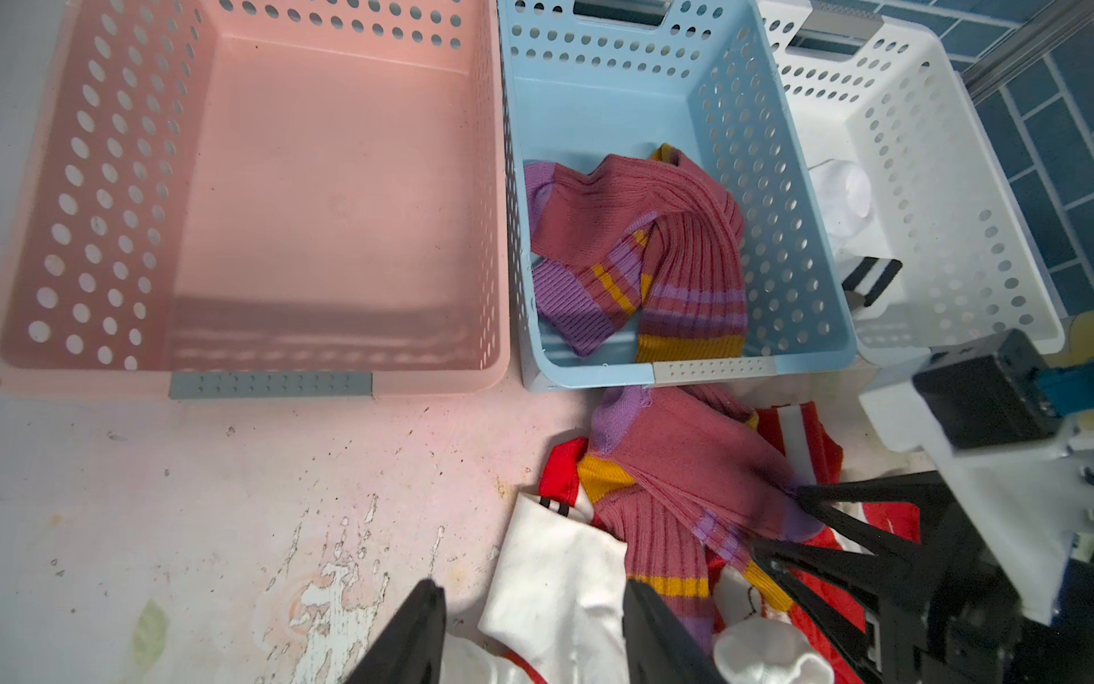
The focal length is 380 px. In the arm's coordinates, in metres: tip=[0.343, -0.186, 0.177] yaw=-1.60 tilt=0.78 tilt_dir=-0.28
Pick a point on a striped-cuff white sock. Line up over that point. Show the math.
Striped-cuff white sock: pixel (556, 569)
Going straight down, the gripper lands at: (475, 522)
Offset right in the image ≈ 0.048 m
Offset up in the image ≈ -0.025 m
Image right, in the arm's axes = (cos(yaw), sin(yaw)) = (cos(-1.60), sin(-1.60)) = (-0.029, -1.000)
Image up, in the arm's axes = (-sin(yaw), cos(yaw)) = (1.000, -0.029)
Move = offset right × image right + offset up × image up = 0.048 × (-0.029, -1.000) + (-0.025) × (1.000, -0.029) = (-0.026, -0.047) m
Goal = tip + move = (0.343, -0.186) + (-0.026, -0.047) = (0.317, -0.233) m
Distance to move = √((-0.026)² + (-0.047)²) = 0.054 m
Lined up before moving (within 0.02 m)? 0.054 ≥ 0.02, so no
